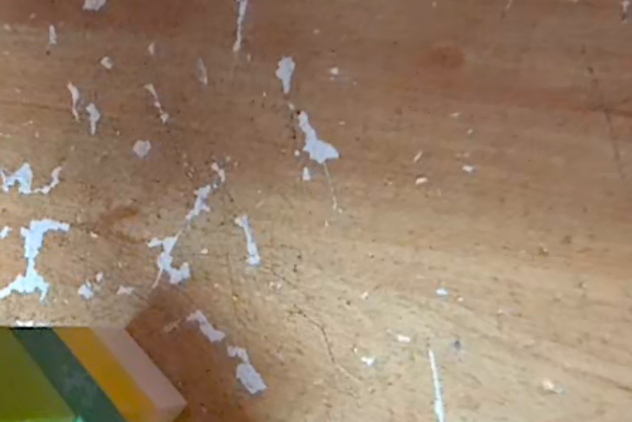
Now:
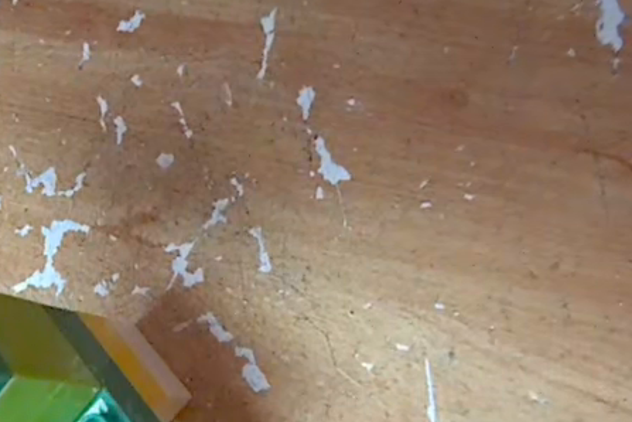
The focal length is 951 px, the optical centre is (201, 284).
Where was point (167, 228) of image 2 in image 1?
[149, 222]
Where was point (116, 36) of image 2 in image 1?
[83, 15]
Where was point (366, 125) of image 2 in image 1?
[352, 95]
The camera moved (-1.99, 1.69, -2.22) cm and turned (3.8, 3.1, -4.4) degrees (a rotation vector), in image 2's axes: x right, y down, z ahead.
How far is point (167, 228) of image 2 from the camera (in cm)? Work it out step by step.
Same point in image 1: (149, 222)
Lens distortion: small
Corrected for the turn = (149, 222) rotated by (-3.8, -3.1, 4.4) degrees = (100, 279)
Shift in x = 100 - 167 = -67 px
Pixels from centre = 100 - 201 = -101 px
Depth = (focal length · move right - pixels from centre · move ahead) / shift = (951 · (-1.99) - (-101) · (-2.22)) / (-67) = (-1892.49 - 224.22) / (-67) = -2116.71 / (-67) = 31.6 cm
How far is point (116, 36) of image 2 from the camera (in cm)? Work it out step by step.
Same point in image 1: (83, 15)
Lens distortion: small, but non-square pixels can throw off triangulation
Depth ≈ 33.5 cm
